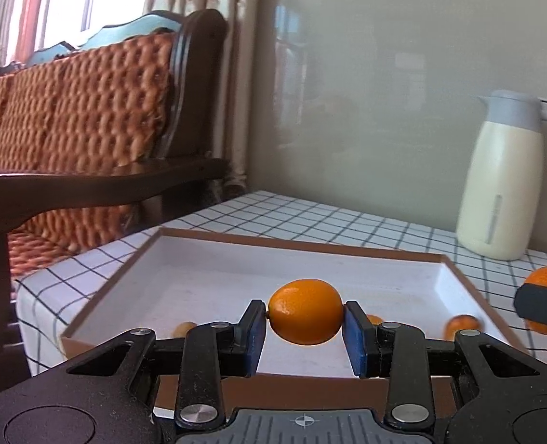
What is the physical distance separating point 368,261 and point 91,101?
766 millimetres

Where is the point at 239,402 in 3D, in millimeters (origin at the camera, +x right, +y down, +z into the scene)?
(-23, 114, 207)

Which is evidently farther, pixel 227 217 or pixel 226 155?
pixel 226 155

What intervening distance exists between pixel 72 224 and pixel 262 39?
631mm

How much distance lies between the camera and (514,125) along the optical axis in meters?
0.447

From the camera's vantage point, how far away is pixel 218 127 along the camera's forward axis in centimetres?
78.9

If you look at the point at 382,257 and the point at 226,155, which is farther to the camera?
the point at 226,155

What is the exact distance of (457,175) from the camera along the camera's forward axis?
62.4 cm

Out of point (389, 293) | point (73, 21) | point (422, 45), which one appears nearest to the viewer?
point (389, 293)

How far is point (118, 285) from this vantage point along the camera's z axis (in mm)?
291

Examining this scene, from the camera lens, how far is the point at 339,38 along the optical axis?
67.7cm

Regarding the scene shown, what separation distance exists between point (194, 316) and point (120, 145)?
0.531m

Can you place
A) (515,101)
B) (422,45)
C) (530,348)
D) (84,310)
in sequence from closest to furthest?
(84,310), (530,348), (515,101), (422,45)

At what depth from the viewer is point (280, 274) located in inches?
15.69

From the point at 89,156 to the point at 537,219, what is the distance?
969 mm

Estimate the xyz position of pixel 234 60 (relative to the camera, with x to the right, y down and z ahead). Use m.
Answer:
(-0.093, -0.360, 0.748)

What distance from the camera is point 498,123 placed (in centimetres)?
46.6

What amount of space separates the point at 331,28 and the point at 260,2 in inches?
7.80

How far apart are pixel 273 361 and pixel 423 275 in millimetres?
214

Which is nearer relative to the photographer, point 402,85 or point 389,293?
point 389,293

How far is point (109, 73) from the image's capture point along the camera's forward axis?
758 mm

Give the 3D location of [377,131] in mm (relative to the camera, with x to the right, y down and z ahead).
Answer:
(206, -182, 685)

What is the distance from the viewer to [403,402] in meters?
0.062
